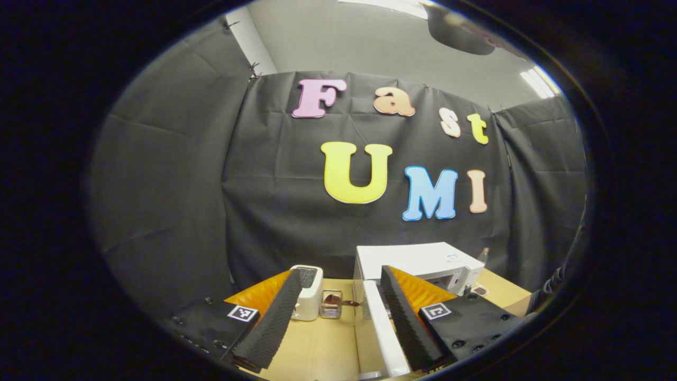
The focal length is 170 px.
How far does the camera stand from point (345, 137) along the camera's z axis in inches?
32.42

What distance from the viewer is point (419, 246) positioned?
2.076 feet

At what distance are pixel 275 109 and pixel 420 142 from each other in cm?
84.2

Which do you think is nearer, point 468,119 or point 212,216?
point 212,216

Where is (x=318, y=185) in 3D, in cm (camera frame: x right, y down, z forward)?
(-9.2, -4.8, 78.2)

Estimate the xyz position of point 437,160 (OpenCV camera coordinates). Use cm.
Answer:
(57.4, -22.7, 83.9)

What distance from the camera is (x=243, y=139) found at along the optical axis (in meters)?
0.737

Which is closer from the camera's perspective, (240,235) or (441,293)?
(441,293)

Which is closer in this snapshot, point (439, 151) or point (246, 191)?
point (246, 191)

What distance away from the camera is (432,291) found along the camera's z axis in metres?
0.088

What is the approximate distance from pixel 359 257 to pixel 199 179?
0.733 meters

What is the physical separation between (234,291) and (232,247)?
0.327m

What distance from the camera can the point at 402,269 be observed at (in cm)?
44.5

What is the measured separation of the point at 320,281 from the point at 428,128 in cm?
105.3

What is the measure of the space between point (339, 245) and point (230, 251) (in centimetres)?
58.3

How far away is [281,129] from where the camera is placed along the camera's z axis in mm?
786

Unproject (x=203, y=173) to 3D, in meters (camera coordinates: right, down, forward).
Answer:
(-0.578, -0.104, 0.548)

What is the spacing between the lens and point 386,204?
31.90 inches

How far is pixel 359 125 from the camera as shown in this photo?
832 millimetres

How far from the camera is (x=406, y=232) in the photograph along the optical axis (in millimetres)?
811

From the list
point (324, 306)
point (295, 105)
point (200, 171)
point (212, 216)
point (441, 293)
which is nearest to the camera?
point (441, 293)

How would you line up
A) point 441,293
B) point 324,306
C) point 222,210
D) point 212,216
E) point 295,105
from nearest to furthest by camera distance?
1. point 441,293
2. point 324,306
3. point 212,216
4. point 222,210
5. point 295,105

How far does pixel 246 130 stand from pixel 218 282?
2.953 feet
